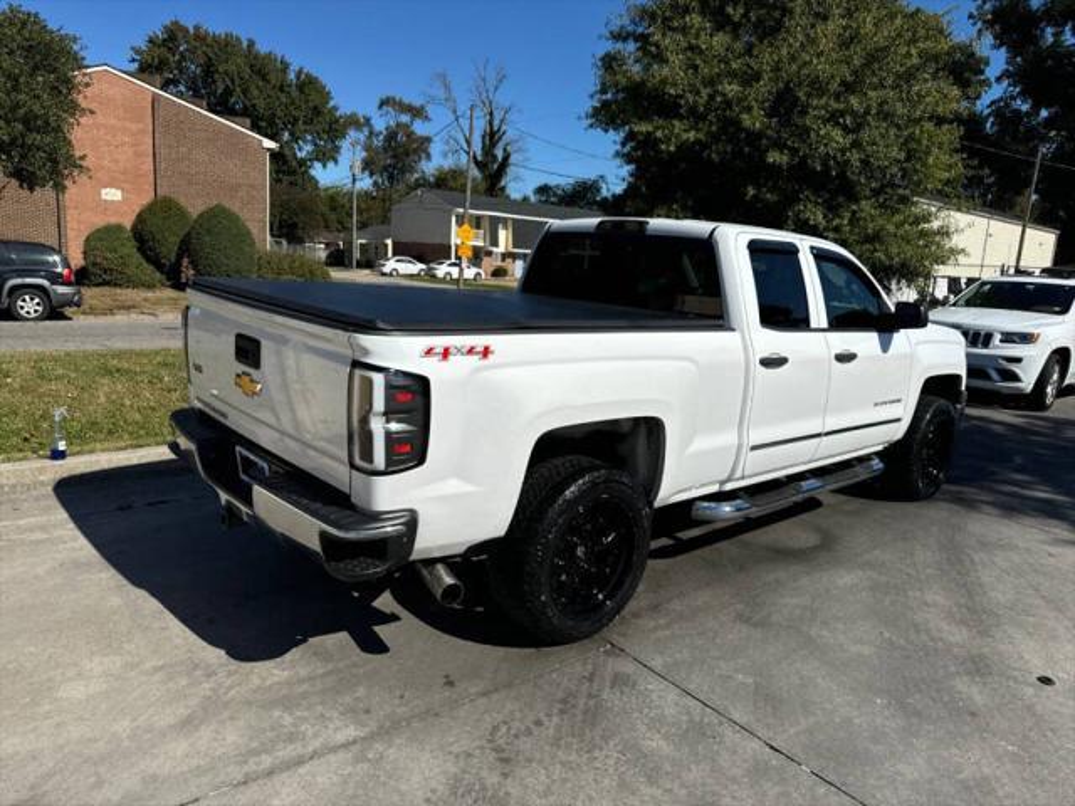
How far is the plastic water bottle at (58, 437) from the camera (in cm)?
565.2
